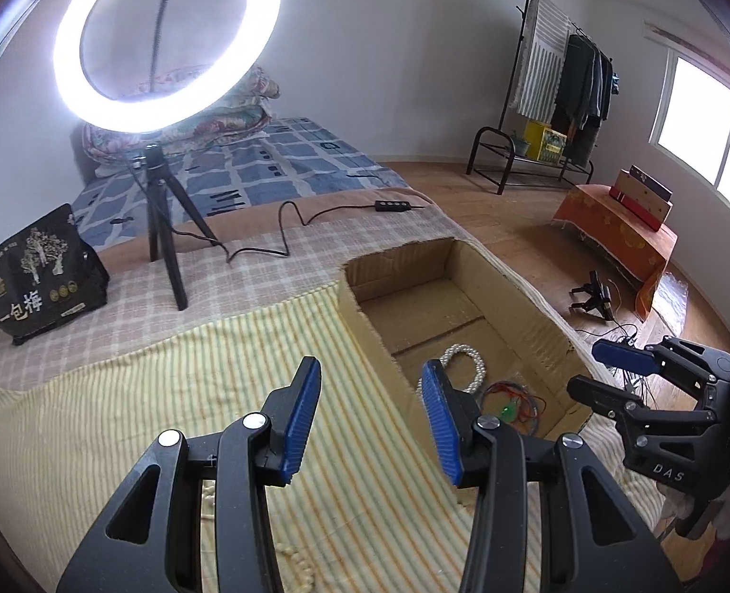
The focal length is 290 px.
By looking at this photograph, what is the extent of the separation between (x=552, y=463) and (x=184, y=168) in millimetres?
953

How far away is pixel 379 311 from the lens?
0.328 meters

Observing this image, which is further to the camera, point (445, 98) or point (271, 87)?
point (445, 98)

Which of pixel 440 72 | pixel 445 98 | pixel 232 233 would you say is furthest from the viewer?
pixel 445 98

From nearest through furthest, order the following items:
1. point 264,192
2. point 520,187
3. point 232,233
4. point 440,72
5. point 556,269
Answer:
1. point 232,233
2. point 264,192
3. point 556,269
4. point 440,72
5. point 520,187

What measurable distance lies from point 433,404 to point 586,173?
3.059 meters

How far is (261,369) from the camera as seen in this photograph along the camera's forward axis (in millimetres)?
265

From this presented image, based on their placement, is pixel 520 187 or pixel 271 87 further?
pixel 520 187

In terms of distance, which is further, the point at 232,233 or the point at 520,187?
the point at 520,187

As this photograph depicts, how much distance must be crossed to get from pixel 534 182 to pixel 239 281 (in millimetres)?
2386

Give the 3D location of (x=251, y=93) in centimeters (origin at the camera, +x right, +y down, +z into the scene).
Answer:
(-38.7, -67.8, 75.9)

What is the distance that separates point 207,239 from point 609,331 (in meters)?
1.272

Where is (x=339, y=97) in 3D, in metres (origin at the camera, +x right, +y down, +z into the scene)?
(-0.143, -1.081, 1.330)

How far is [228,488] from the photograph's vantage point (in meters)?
0.050

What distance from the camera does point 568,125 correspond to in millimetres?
1589

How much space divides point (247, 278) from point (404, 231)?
10.36 inches

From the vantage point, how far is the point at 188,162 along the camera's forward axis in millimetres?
725

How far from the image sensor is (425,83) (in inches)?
56.42

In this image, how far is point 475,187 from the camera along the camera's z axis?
5.314ft

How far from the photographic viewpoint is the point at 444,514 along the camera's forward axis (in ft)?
0.597

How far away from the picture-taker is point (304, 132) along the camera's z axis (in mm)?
1043

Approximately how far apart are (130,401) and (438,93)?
6.692 ft

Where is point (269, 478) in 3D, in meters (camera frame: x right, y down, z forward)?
(-0.026, 0.048, 0.064)
